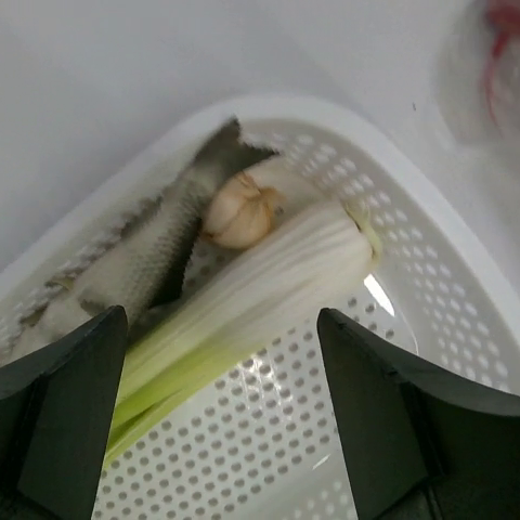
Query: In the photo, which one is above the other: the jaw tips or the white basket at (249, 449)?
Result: the jaw tips
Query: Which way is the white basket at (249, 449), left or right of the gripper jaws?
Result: right
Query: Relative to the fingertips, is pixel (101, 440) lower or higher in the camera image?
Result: lower
